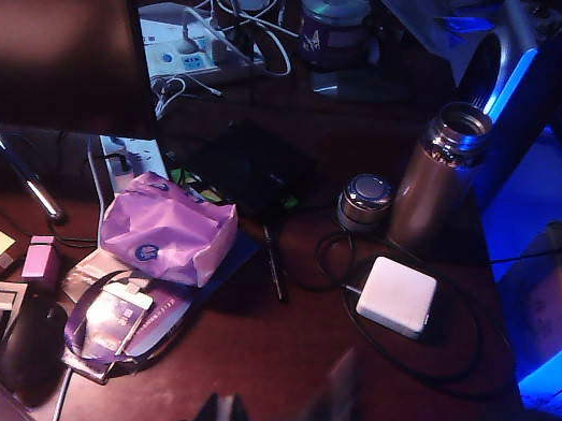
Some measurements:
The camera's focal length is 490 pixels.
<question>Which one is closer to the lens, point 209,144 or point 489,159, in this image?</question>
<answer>point 209,144</answer>
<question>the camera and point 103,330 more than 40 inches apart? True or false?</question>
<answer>false</answer>
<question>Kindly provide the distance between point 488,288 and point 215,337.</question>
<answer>14.0 inches</answer>
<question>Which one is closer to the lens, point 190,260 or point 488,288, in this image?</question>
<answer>point 190,260</answer>
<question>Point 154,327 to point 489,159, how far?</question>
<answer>25.9 inches</answer>
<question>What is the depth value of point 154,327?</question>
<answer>22.2 inches</answer>
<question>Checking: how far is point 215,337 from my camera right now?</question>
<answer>22.5 inches</answer>
